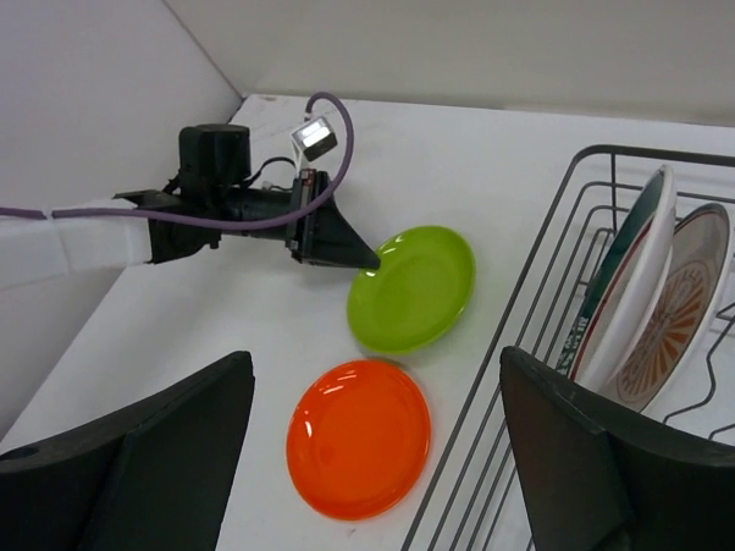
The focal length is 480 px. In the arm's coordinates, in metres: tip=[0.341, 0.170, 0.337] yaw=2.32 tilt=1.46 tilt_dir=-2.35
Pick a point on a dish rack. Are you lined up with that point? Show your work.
Dish rack: pixel (468, 536)
Going straight down, the gripper lands at: (519, 513)
Offset right in the picture ≈ -0.045 m
Offset up in the picture ≈ -0.014 m
Picture right, in the arm's axes = (cos(yaw), sin(yaw)) = (cos(2.32), sin(2.32)) = (-0.681, 0.732)
Picture up, in the arm's axes = (-sin(yaw), cos(yaw)) = (-0.732, -0.681)
Move = offset right × picture right + offset up × picture up = -0.045 × (-0.681, 0.732) + (-0.014) × (-0.732, -0.681) = (0.041, -0.023) m
New position = tip + move = (0.341, 0.170) + (0.041, -0.023) = (0.382, 0.147) m
Distance to move = √(0.041² + (-0.023)²) = 0.047 m
Lined up (within 0.02 m)? 0.047 ≥ 0.02, so no
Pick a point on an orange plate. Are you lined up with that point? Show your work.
Orange plate: pixel (359, 433)
Going straight down, the gripper lands at: (519, 513)
Offset right in the picture ≈ -0.142 m
Offset up in the picture ≈ 0.082 m
Picture right, in the arm's axes = (cos(yaw), sin(yaw)) = (cos(2.32), sin(2.32)) = (-0.681, 0.732)
Picture up, in the arm's axes = (-sin(yaw), cos(yaw)) = (-0.732, -0.681)
Move = offset right × picture right + offset up × picture up = -0.142 × (-0.681, 0.732) + 0.082 × (-0.732, -0.681) = (0.037, -0.160) m
New position = tip + move = (0.341, 0.170) + (0.037, -0.160) = (0.378, 0.010) m
Distance to move = √(0.037² + (-0.160)²) = 0.164 m
Lined up (within 0.02 m)? 0.164 ≥ 0.02, so no
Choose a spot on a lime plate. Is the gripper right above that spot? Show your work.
Lime plate: pixel (408, 302)
Going straight down, the gripper lands at: (519, 513)
Offset right in the picture ≈ -0.085 m
Offset up in the picture ≈ 0.216 m
Picture right, in the arm's axes = (cos(yaw), sin(yaw)) = (cos(2.32), sin(2.32)) = (-0.681, 0.732)
Picture up, in the arm's axes = (-sin(yaw), cos(yaw)) = (-0.732, -0.681)
Move = offset right × picture right + offset up × picture up = -0.085 × (-0.681, 0.732) + 0.216 × (-0.732, -0.681) = (-0.100, -0.209) m
New position = tip + move = (0.341, 0.170) + (-0.100, -0.209) = (0.241, -0.039) m
Distance to move = √((-0.100)² + (-0.209)²) = 0.232 m
Lined up (within 0.02 m)? 0.232 ≥ 0.02, so no
